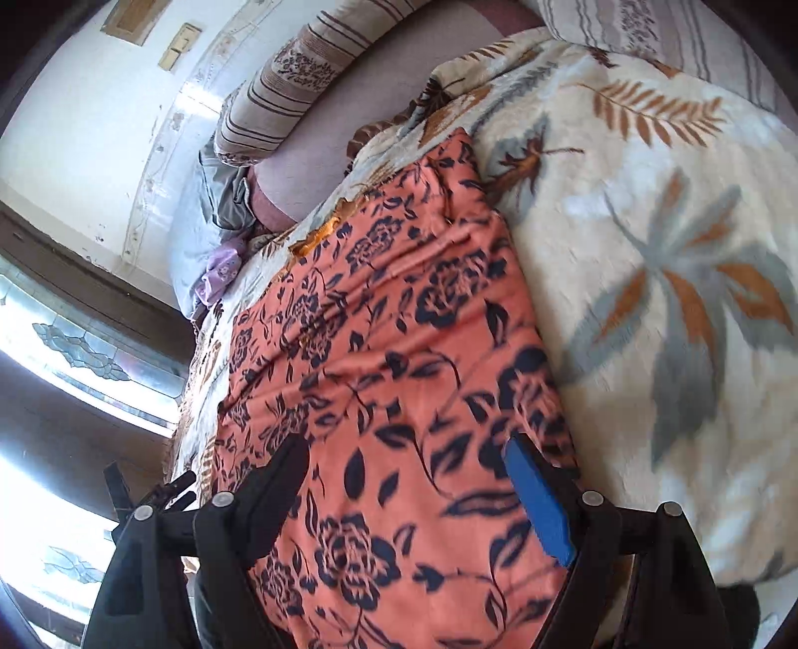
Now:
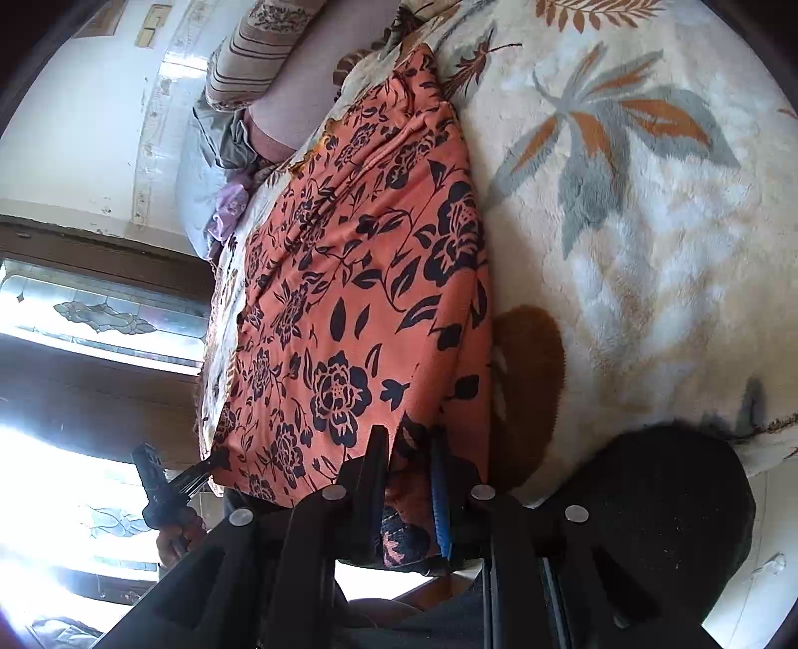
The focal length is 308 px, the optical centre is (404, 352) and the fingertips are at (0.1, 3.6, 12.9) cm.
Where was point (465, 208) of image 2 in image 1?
[547, 391]
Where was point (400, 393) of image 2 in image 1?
[440, 580]
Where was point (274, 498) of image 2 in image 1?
[267, 617]
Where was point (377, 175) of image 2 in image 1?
[403, 291]
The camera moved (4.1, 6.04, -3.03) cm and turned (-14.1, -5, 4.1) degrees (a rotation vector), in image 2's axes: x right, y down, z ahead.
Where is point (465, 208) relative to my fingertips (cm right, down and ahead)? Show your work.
Same point in image 1: (547, 391)
Lens distortion: small
Without the rotation = (547, 391) rotated by (14.1, 5, -4.1) degrees = (582, 303)
Shift in x = 582 - 465 = 117 px
Pixels from centre = 582 - 404 = 178 px
Depth = (focal length * move right - pixels from centre * move ahead) / shift = (308 * 4.1 - 178 * (-3.03)) / 117 = (1262.8 - (-539.34)) / 117 = 1802.14 / 117 = 15.4 cm
Right of the camera ≈ 3.4 cm
Down from the camera ≈ -7.9 cm
Offset = (right, down, depth) - fingertips = (3.4, -7.9, 15.4) - (0.1, 3.6, 12.9) = (3.3, -11.5, 2.5) cm
If I closed now, would that point be between the fingertips? no
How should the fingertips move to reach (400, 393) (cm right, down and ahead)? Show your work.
Same point in image 1: (440, 580)
Lens distortion: too large to triangulate
Estimated depth ≈ 18.2 cm
Right of the camera = (x - centre x) * depth / focal length = (400 - 404) * 18.2 / 308 = -0.2 cm
Down from the camera = (y - centre y) * depth / focal length = (393 - 352) * 18.2 / 308 = 2.4 cm
Offset = (right, down, depth) - fingertips = (-0.2, 2.4, 18.2) - (0.1, 3.6, 12.9) = (-0.3, -1.2, 5.3) cm
If I closed now, would that point be between the fingertips? no
